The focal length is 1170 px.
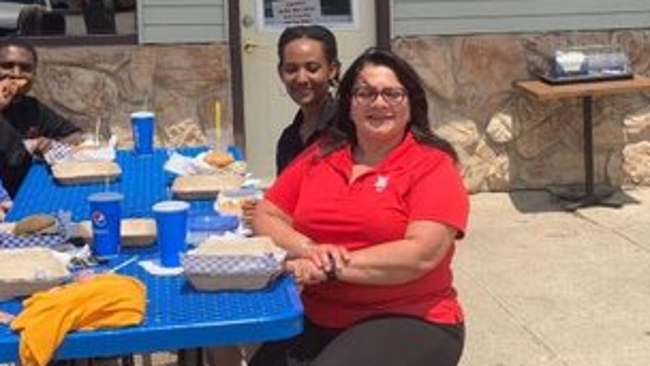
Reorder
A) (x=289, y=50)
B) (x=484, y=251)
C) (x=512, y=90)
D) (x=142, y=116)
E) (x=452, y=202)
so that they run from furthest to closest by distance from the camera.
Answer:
(x=512, y=90) > (x=484, y=251) > (x=142, y=116) > (x=289, y=50) > (x=452, y=202)

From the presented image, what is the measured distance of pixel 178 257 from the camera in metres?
3.18

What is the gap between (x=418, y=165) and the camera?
3.23 metres

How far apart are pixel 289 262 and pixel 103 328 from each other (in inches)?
22.5

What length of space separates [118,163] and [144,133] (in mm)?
283

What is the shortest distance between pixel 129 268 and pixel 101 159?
1562 mm

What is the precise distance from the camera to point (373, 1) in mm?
7514

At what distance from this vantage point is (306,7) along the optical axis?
24.6 feet

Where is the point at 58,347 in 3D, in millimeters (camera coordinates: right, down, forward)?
(-568, 354, 2662)

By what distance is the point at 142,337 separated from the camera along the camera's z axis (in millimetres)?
2673

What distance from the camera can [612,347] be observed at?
4.77 m

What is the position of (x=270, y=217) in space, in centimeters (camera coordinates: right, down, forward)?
(-15, 10, 340)

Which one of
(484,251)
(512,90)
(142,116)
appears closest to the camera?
(142,116)

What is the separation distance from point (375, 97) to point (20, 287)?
3.36ft

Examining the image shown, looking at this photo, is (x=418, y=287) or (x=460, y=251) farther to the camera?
(x=460, y=251)

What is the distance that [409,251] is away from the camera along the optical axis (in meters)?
3.06

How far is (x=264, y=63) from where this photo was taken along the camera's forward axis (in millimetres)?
7478

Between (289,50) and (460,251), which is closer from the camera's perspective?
(289,50)

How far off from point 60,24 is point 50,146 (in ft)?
8.03

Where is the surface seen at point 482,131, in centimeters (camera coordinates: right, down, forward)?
(104, -34, 772)

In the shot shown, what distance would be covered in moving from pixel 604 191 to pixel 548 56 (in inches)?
38.3

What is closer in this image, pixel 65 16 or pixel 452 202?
pixel 452 202

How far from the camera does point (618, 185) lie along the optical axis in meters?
7.88
